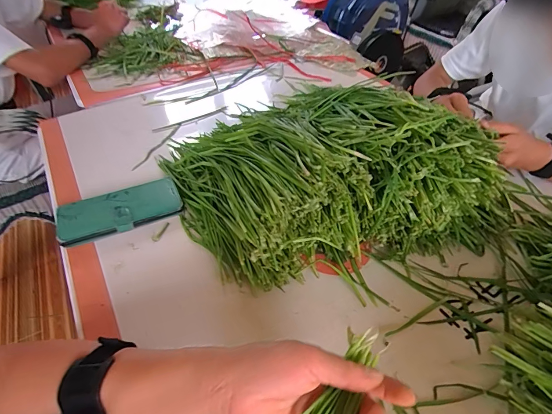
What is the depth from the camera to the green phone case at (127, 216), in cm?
46.2
